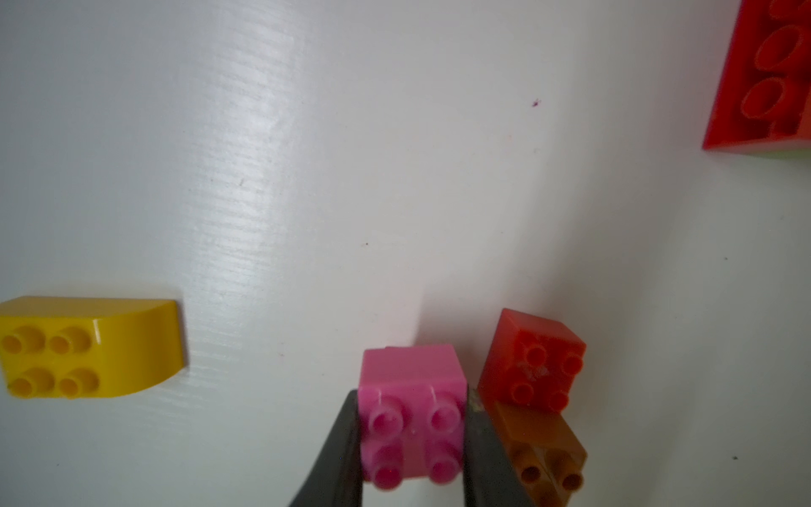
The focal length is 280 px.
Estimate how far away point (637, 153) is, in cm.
12.1
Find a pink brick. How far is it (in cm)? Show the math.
Pixel: (412, 389)
Endpoints: (360, 419), (464, 415)
Span in pixels = √((464 - 360)² + (419 - 415)²) = 104 px
Actual span ≈ 3.0 cm
Depth = focal length · actual span / span in pixels = 280 · 3.0 / 104 = 8.1 cm
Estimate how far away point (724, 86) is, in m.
0.117
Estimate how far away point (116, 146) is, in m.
0.108
